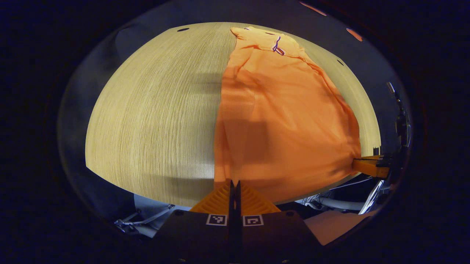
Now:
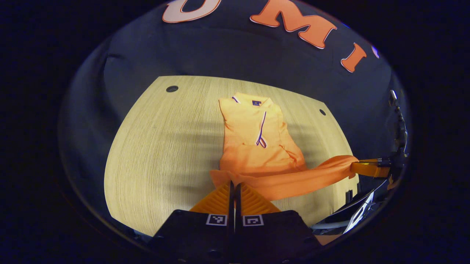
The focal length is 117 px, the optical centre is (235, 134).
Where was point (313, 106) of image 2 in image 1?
[328, 55]
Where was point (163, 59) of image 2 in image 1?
[173, 13]
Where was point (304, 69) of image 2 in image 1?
[314, 21]
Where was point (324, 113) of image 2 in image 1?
[342, 64]
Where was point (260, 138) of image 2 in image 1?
[276, 50]
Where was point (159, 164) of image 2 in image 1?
[158, 68]
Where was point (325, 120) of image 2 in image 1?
[342, 68]
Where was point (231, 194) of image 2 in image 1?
on the gripper
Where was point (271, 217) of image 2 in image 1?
on the gripper
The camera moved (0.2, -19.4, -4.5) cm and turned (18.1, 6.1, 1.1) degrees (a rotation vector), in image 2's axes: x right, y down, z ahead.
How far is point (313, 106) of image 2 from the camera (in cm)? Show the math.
Same point in image 1: (328, 55)
Lens distortion: too large to triangulate
Depth ≈ 58.9 cm
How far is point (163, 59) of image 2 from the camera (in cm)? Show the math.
Same point in image 1: (173, 13)
Lens distortion: too large to triangulate
Depth ≈ 38.4 cm
